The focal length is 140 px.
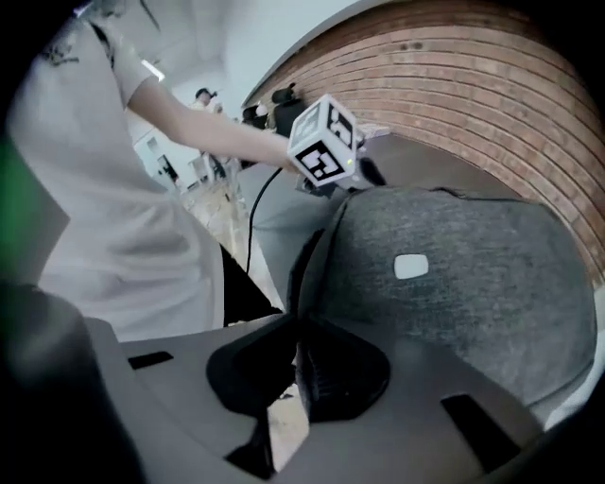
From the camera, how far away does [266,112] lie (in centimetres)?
138.9

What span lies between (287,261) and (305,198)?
0.593ft

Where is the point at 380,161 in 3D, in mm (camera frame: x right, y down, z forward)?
(256, -272, 404)

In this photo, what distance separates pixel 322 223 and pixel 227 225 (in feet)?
5.094

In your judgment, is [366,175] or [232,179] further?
[232,179]

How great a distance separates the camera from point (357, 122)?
71.4cm

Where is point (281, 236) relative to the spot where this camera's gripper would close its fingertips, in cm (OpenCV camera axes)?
(-3.8, -6.5, 17.7)

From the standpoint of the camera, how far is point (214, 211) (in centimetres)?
180.2

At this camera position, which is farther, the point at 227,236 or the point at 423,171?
the point at 227,236

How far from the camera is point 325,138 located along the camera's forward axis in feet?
0.411

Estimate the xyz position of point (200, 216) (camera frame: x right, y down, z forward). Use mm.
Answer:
(-1532, -403, 1846)

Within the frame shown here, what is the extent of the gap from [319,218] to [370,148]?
1.472ft

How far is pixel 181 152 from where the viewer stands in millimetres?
2052

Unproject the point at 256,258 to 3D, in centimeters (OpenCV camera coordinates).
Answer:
(-39.2, 13.1, 115.7)

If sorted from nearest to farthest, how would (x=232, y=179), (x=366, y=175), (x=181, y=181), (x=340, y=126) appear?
(x=340, y=126)
(x=366, y=175)
(x=232, y=179)
(x=181, y=181)

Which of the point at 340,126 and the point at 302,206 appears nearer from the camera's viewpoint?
the point at 340,126

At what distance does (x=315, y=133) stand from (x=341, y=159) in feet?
0.133

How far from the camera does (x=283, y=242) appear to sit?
272mm

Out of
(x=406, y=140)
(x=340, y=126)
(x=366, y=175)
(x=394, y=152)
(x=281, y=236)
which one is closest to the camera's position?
(x=340, y=126)

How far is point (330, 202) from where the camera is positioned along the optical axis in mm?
315

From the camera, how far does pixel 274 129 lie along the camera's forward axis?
4.727ft

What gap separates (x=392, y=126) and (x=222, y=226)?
1768 mm

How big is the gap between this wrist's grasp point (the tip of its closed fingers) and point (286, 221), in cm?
22.6

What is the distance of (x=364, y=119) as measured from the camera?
2.168 ft

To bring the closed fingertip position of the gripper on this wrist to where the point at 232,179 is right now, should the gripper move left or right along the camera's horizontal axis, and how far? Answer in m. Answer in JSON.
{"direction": "left", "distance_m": 0.975}
